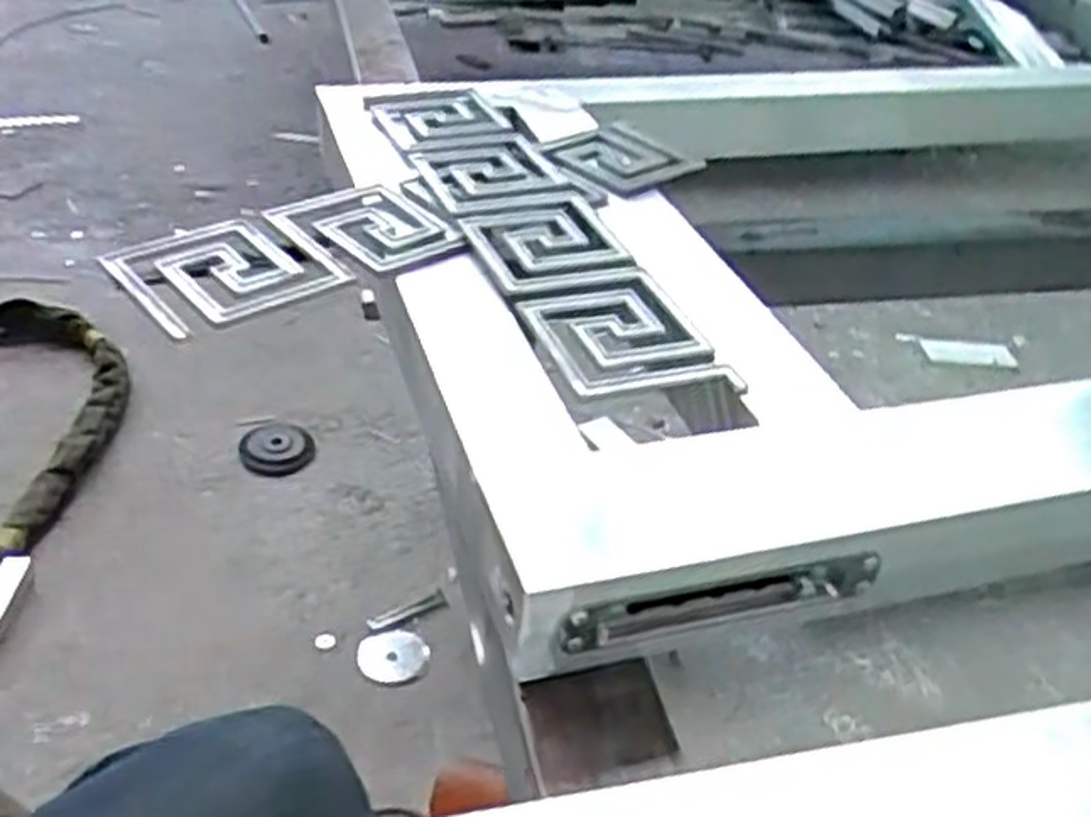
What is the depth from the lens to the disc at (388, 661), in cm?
109.4
